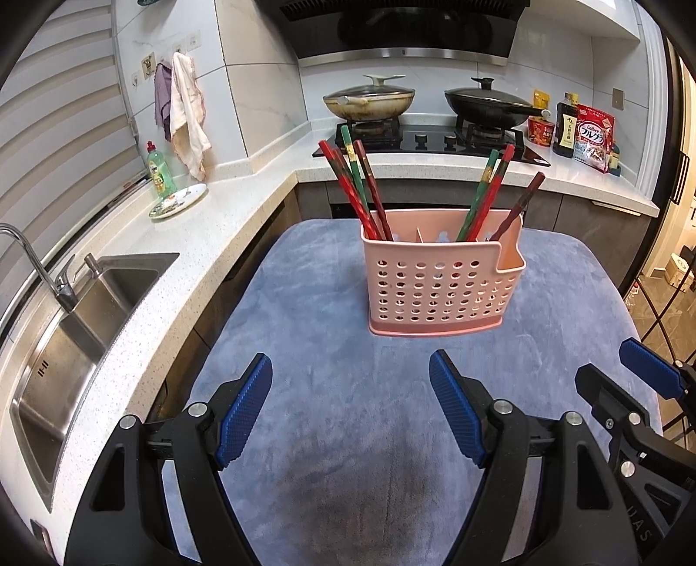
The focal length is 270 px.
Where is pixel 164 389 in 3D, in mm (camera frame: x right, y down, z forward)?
(-260, 151, 289)

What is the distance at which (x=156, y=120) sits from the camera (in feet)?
1.775

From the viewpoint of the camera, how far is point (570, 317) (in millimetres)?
307

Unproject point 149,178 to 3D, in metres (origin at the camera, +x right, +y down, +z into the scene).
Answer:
(-0.762, -0.396, 0.756)

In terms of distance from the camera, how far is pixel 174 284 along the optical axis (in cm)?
37.7

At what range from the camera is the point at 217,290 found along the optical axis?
16.76 inches

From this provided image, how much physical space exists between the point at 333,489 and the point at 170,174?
3.299ft

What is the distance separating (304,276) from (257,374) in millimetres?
346

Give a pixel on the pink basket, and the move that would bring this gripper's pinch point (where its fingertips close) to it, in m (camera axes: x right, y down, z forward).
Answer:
(440, 288), offset (0.097, -0.029, 0.142)

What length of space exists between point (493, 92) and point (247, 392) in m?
0.990

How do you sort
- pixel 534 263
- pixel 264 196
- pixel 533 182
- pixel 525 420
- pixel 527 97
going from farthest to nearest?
pixel 527 97 → pixel 264 196 → pixel 534 263 → pixel 533 182 → pixel 525 420

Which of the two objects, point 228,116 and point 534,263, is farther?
point 228,116

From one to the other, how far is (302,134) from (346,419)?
1.117 m

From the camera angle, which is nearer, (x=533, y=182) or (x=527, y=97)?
(x=533, y=182)

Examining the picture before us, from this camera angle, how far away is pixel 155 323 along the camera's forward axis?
0.315 metres

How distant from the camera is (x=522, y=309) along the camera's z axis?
0.336 metres

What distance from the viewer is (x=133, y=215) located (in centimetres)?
69.1

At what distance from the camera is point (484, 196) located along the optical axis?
0.823ft
